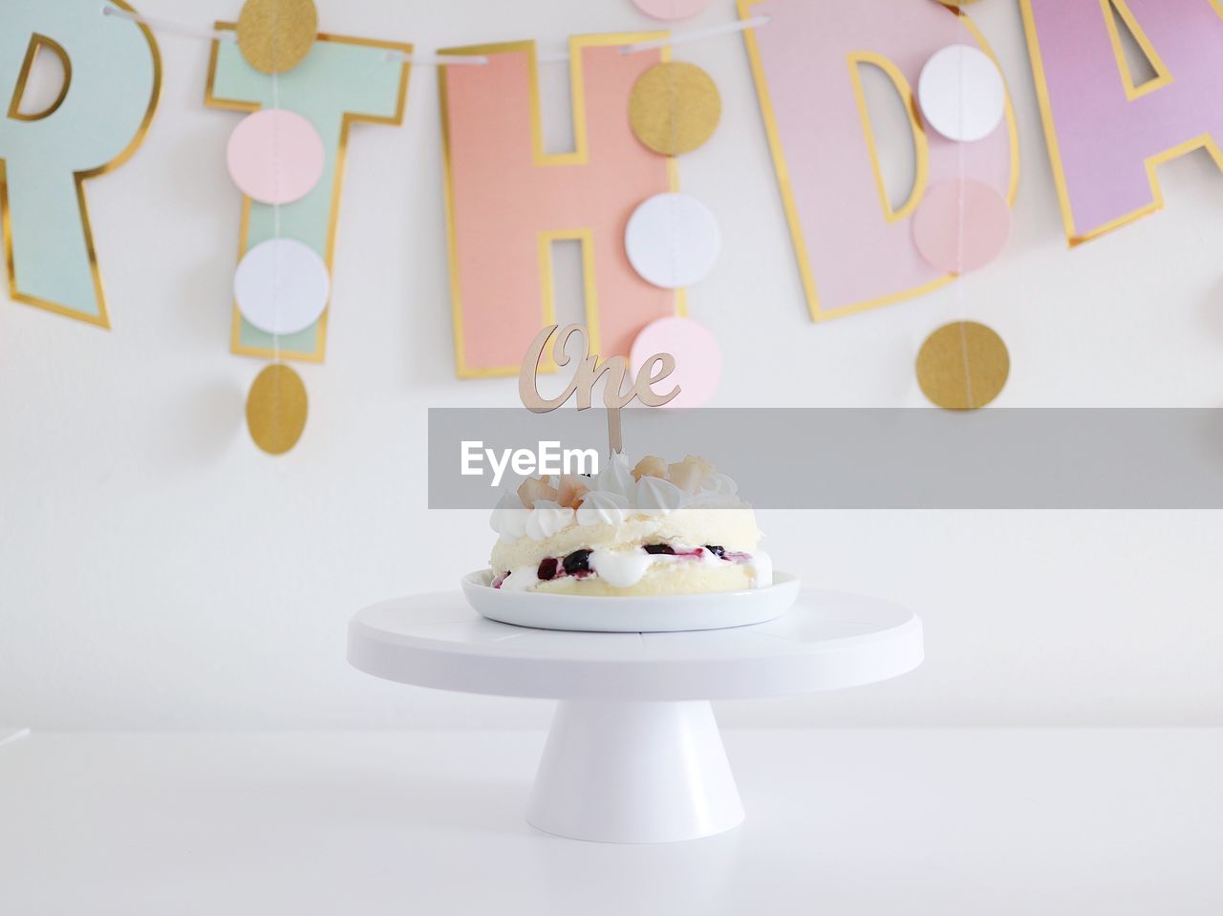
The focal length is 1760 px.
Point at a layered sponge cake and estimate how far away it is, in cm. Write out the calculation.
Pixel: (630, 533)
Opposite edges: (498, 533), (757, 531)
Apparent size = √((757 - 498)² + (533 - 531)²) = 259 px
Actual size ≈ 12.9 cm
Depth = focal length × actual size / apparent size = 1760 × 12.9 / 259 = 87.7 cm
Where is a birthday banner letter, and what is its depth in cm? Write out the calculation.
Pixel: (545, 201)
Opposite edges: (515, 374), (573, 37)
Apparent size = √((573 - 515)² + (374 - 37)²) = 342 px
Actual size ≈ 22.9 cm
Depth = focal length × actual size / apparent size = 1760 × 22.9 / 342 = 117.8 cm
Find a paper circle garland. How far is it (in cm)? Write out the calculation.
Pixel: (282, 287)
Opposite edges: (234, 296), (329, 277)
Apparent size = √((329 - 234)² + (296 - 277)²) = 97 px
Actual size ≈ 6.5 cm
Depth = focal length × actual size / apparent size = 1760 × 6.5 / 97 = 117.9 cm
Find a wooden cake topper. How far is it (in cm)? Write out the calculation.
Pixel: (590, 376)
Opposite edges: (523, 366), (676, 394)
Apparent size = √((676 - 523)² + (394 - 366)²) = 156 px
Actual size ≈ 8.1 cm
Depth = focal length × actual size / apparent size = 1760 × 8.1 / 156 = 91.4 cm
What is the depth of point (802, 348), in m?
1.179
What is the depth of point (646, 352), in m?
1.166
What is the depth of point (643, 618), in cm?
83.8
